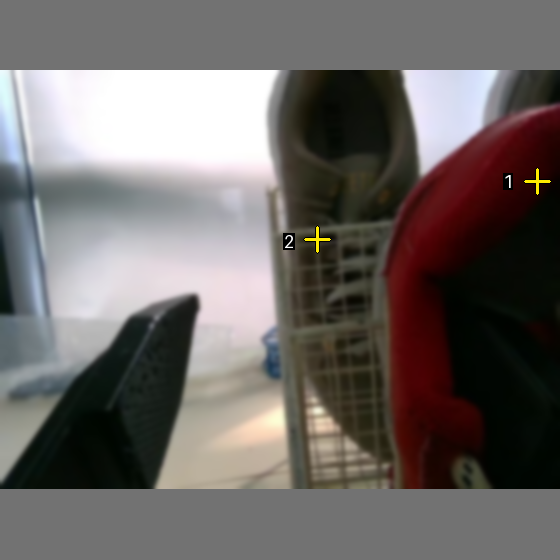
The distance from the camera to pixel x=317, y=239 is 199 millimeters.
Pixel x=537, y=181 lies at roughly 61 millimeters from the camera.
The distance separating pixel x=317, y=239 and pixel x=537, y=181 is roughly 140 millimeters.
